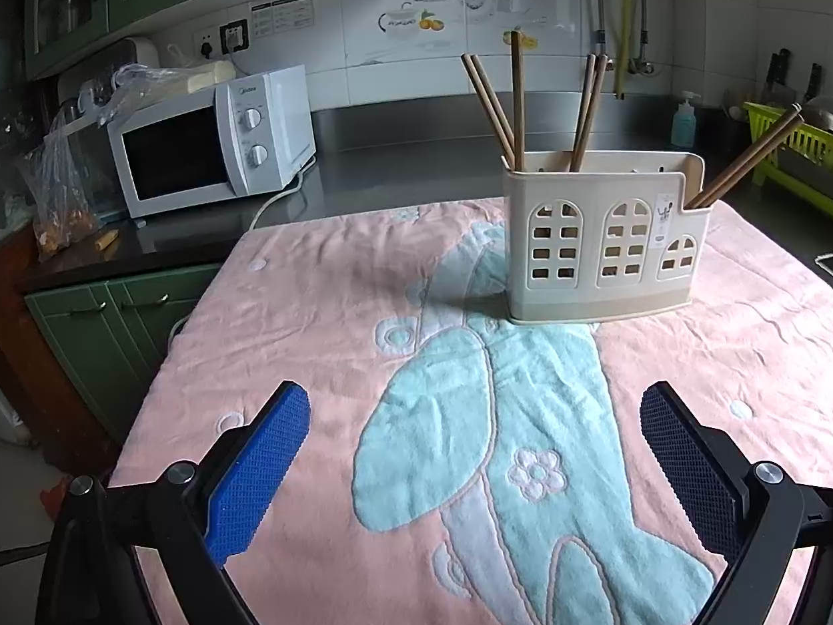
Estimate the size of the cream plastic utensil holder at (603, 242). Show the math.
Real size ≈ 15.5 cm
Opposite edges: (606, 151), (610, 318)
Apparent size = √((610 − 606)² + (318 − 151)²) = 167 px
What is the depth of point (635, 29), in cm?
99.9
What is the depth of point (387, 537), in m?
0.202
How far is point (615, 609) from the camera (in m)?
0.156
